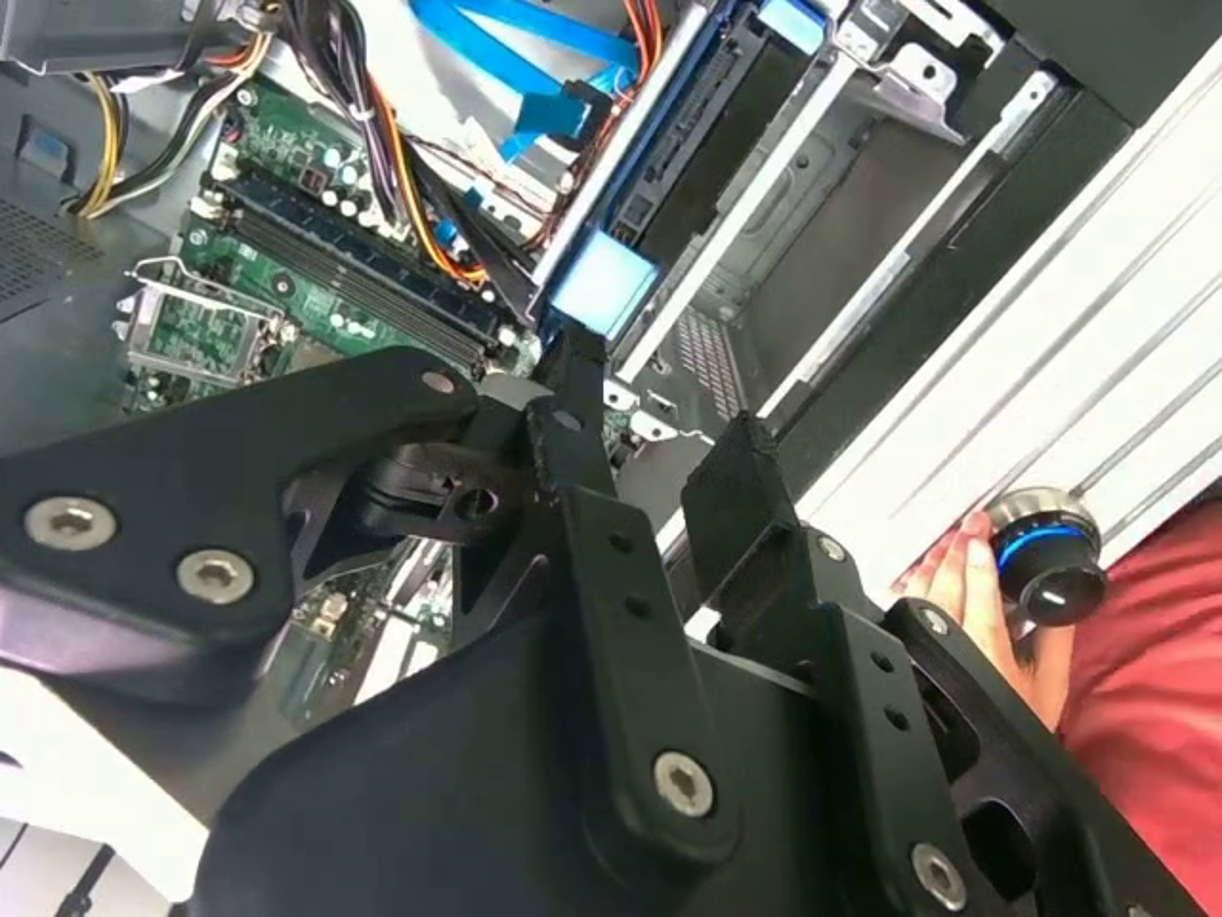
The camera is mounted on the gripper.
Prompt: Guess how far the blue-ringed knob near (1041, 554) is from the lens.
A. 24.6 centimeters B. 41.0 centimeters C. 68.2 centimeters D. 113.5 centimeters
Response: B

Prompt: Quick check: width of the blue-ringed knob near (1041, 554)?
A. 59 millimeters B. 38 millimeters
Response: A

